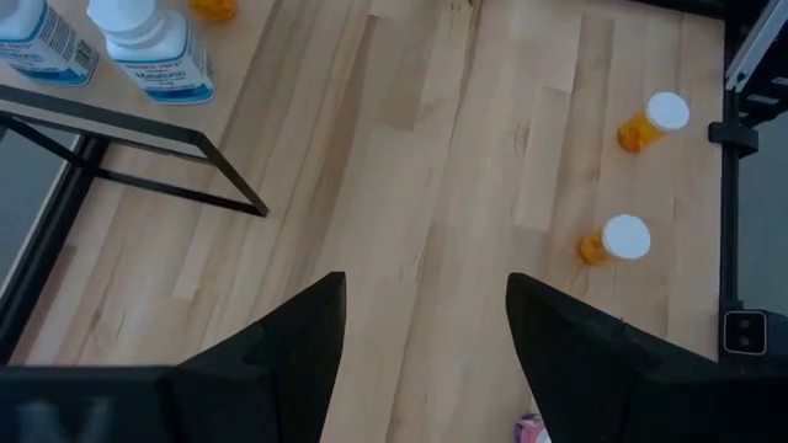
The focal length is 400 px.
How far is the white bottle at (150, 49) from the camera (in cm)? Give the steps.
Physical span: about 5.2 cm
Opposite edges: (122, 67), (188, 26)
Span in pixels = sqrt((188 - 122)^2 + (67 - 26)^2) = 78 px
Depth = focal length * physical span / span in pixels = 400 * 5.2 / 78 = 26.7 cm
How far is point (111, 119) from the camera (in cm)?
27.5
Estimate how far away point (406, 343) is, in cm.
42.2
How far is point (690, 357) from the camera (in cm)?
6.3
